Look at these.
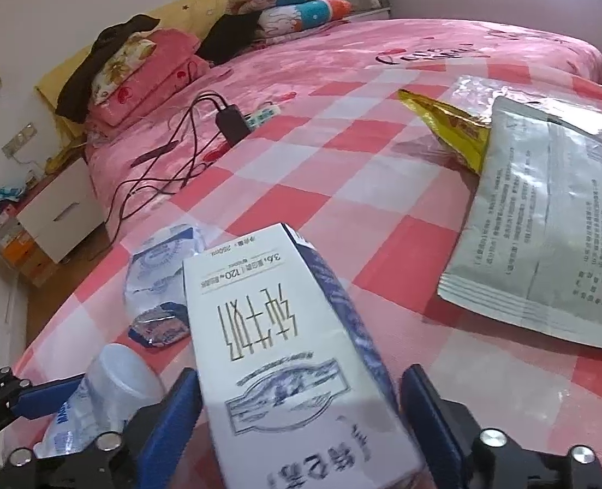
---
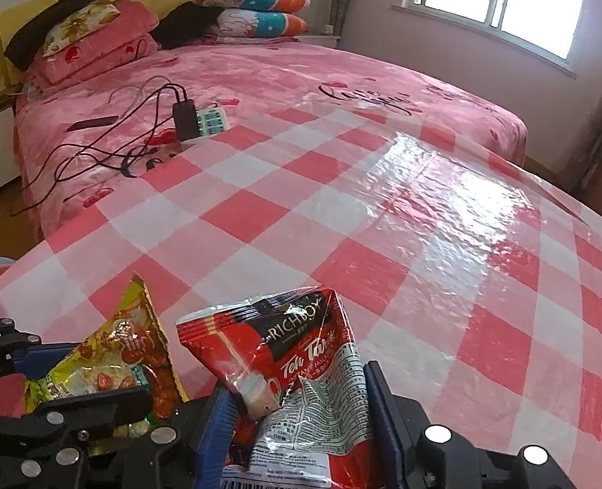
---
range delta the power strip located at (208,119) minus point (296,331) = 20.2 inches
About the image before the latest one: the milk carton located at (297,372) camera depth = 3.9 inches
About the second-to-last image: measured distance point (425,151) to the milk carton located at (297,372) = 7.7 inches
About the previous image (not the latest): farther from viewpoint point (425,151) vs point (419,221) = Point (425,151)
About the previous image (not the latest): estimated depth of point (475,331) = 4.8 inches
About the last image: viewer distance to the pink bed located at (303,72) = 44.1 inches
